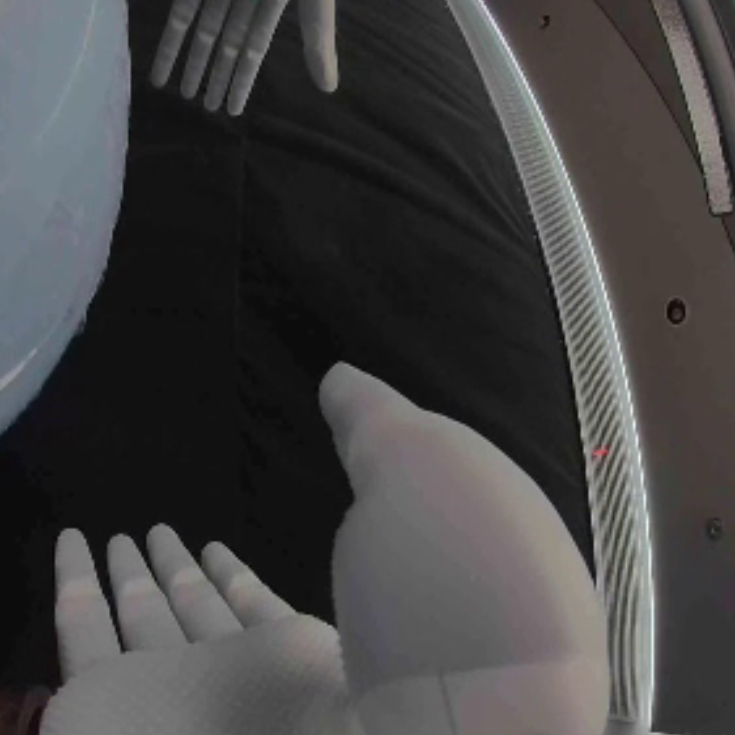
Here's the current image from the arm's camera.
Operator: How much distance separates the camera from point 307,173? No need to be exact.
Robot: About 0.87m.
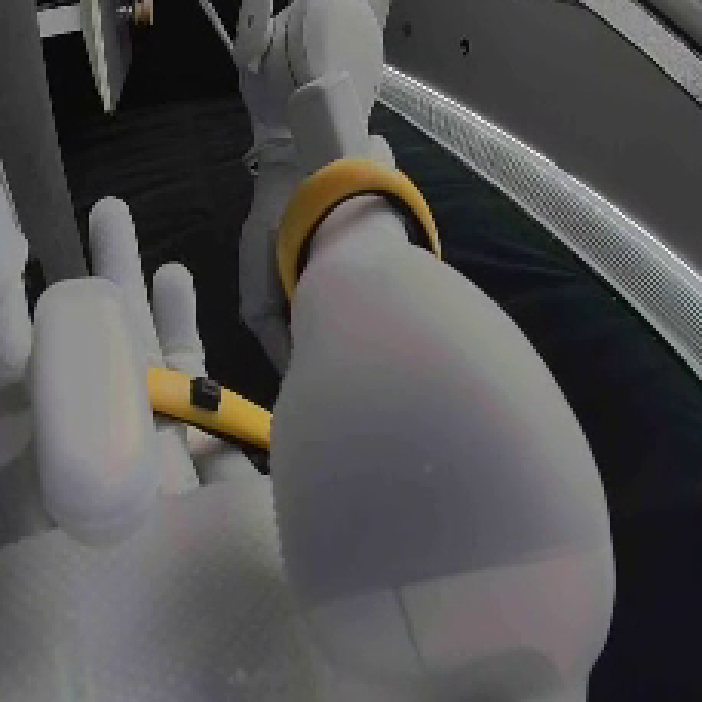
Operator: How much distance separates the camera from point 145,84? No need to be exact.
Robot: About 2.13m.
